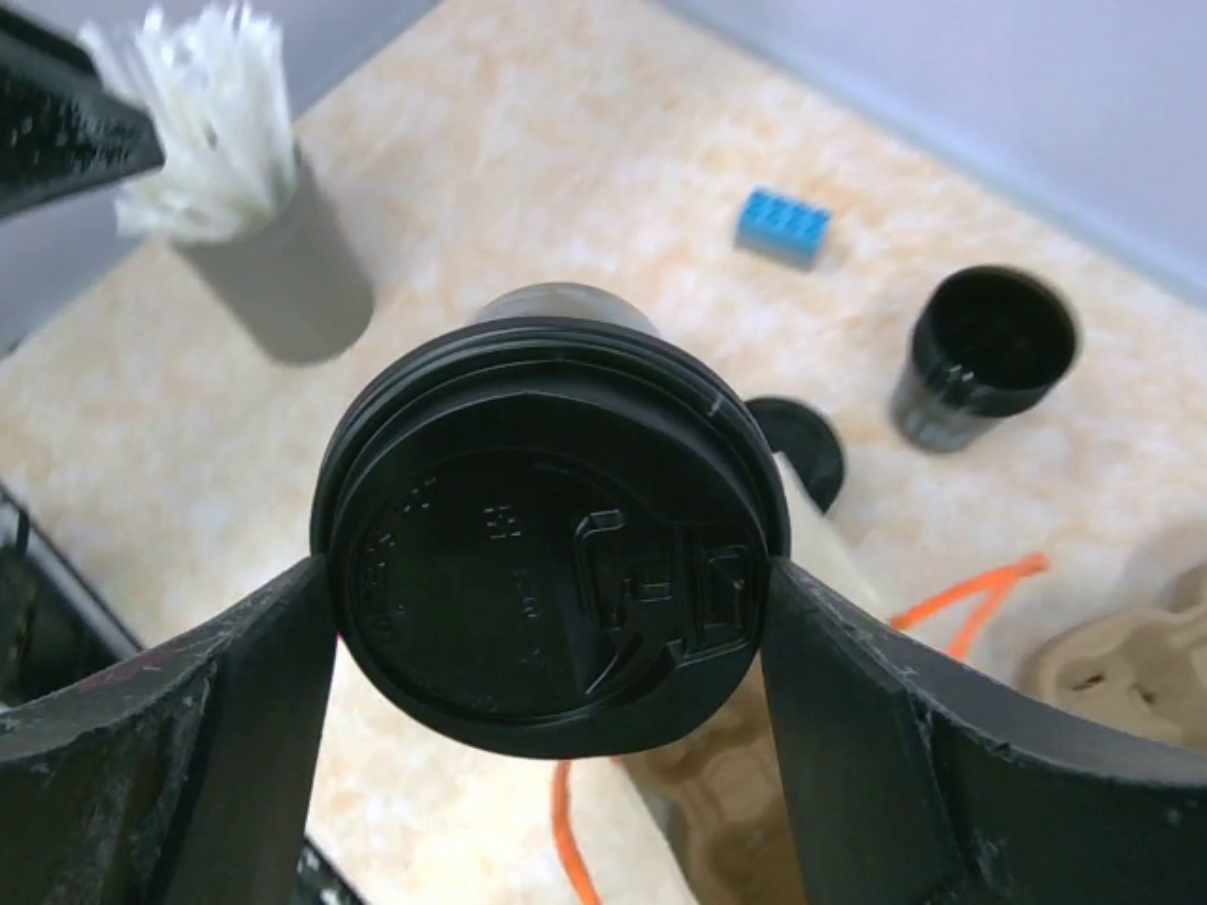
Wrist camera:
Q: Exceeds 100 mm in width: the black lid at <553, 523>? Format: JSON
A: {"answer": false}
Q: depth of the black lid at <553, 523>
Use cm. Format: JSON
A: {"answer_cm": 13.6}
